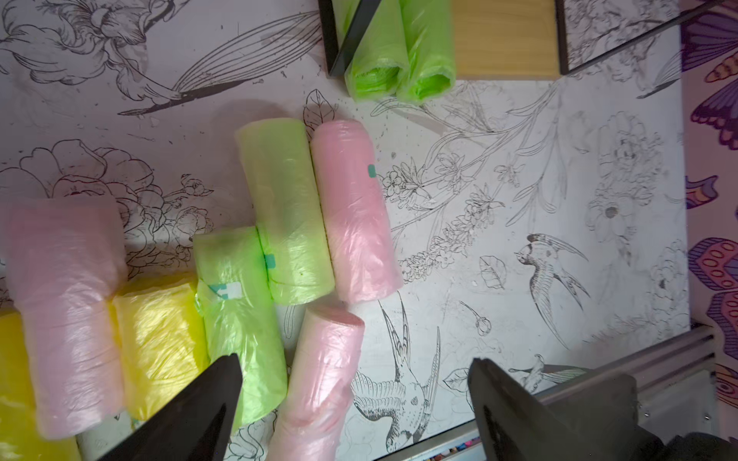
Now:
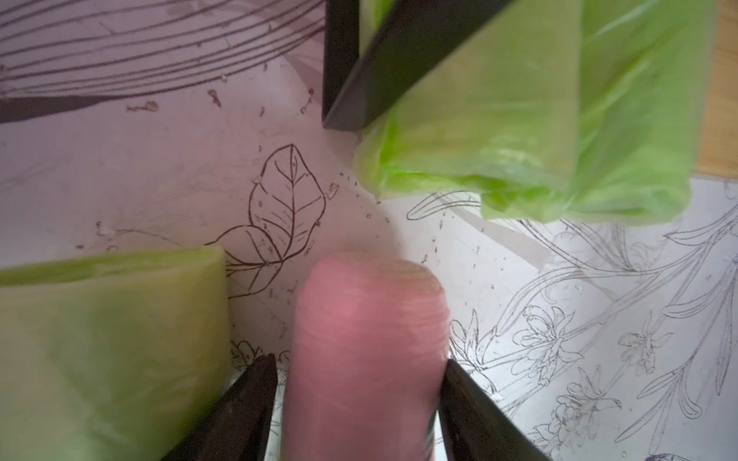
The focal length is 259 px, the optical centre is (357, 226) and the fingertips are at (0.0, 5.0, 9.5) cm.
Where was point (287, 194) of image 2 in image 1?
[318, 110]
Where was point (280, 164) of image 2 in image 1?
[312, 98]
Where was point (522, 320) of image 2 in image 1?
[437, 161]
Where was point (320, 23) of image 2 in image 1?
[319, 37]
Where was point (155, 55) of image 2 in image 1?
[259, 61]
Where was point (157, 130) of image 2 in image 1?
[264, 90]
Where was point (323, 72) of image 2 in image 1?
[324, 56]
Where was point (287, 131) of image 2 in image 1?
[313, 84]
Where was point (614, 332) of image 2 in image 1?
[490, 165]
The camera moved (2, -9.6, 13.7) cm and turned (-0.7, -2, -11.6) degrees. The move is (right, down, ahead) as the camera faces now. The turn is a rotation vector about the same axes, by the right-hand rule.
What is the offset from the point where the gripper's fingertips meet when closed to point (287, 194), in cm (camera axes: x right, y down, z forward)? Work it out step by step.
Match in image 1: (318, 110)
Lens distortion: small, but non-square pixels can throw off triangulation
Depth by eye: about 10.1 cm
Right of the camera = (x - centre x) * depth / focal length = (287 - 357) * 10.1 / 259 = -2.7 cm
Down from the camera = (y - centre y) * depth / focal length = (194 - 226) * 10.1 / 259 = -1.2 cm
From the fingertips = (right, down, depth) - fingertips = (-2.7, -1.2, 10.1) - (0.0, 5.0, 9.5) = (-2.7, -6.2, 0.6) cm
Is that point where the fingertips would close? no
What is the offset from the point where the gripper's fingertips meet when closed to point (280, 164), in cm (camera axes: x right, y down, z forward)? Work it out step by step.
Match in image 1: (312, 98)
Lens distortion: small, but non-square pixels can throw off triangulation
Depth by eye: about 9.9 cm
Right of the camera: about -3.0 cm
Down from the camera: about -2.2 cm
From the fingertips = (right, down, depth) - fingertips = (-3.0, -2.2, 9.9) - (0.0, 5.0, 9.5) = (-3.0, -7.2, 0.4) cm
Is that point where the fingertips would close? no
